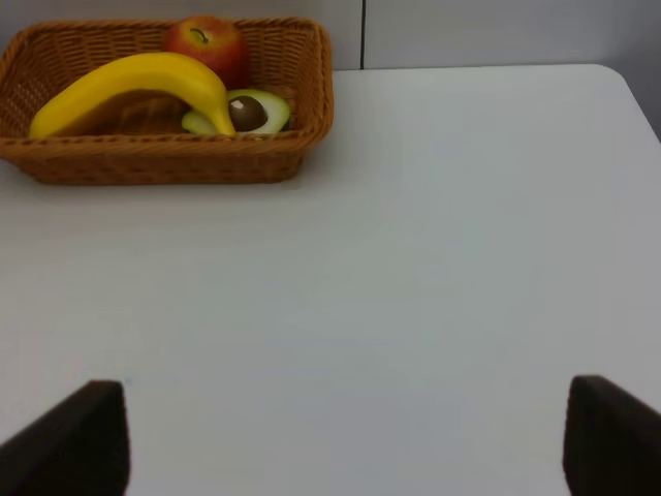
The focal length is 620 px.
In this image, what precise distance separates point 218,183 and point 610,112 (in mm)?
363

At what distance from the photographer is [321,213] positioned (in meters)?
0.488

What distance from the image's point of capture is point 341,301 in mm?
430

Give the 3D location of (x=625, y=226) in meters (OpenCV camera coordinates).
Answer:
(0.227, -0.019, 0.479)

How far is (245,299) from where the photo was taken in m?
0.431

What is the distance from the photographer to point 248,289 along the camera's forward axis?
43.7cm

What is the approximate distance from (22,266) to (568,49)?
1.734 feet

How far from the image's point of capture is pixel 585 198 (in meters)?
0.499

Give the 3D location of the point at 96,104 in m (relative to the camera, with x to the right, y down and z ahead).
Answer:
(-0.185, -0.117, 0.500)

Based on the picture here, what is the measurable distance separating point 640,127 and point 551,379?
11.52 inches

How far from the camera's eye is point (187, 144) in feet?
1.466

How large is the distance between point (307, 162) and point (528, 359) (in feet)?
0.797

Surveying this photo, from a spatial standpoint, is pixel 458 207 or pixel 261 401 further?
pixel 458 207

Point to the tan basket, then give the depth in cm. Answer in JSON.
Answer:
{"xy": [164, 164], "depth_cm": 48.0}

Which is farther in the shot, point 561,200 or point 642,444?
point 561,200

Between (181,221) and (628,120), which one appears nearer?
(181,221)

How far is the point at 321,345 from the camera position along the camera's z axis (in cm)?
40.6

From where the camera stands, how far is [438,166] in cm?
52.6
